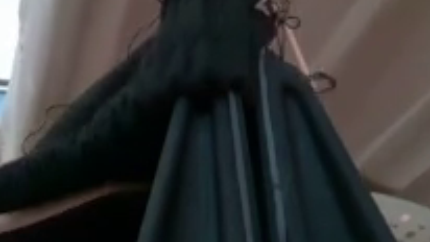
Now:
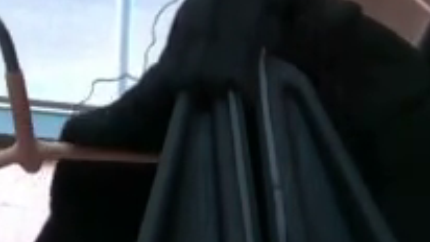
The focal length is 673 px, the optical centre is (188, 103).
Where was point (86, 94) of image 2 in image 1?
out of view
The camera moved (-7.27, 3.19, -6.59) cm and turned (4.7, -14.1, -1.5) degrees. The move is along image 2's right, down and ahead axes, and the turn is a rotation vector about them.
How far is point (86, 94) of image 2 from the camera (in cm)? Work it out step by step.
In image 1: out of view, so can't triangulate
Estimated depth ≈ 155.9 cm
